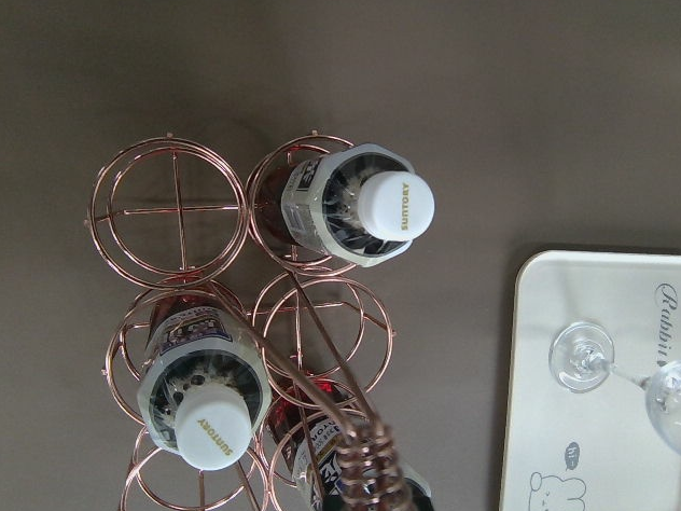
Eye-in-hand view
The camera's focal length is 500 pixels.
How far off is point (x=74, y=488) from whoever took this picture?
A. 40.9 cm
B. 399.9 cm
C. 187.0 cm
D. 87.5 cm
A.

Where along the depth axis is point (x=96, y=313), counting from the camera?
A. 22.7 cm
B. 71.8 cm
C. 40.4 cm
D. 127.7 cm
C.

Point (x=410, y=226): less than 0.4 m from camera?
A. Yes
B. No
A.

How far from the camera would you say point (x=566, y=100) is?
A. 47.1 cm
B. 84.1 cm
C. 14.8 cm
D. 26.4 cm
A.

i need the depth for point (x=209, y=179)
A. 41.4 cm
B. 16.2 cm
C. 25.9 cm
A.

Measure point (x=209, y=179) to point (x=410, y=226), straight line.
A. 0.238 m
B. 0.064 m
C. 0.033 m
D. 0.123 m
A.

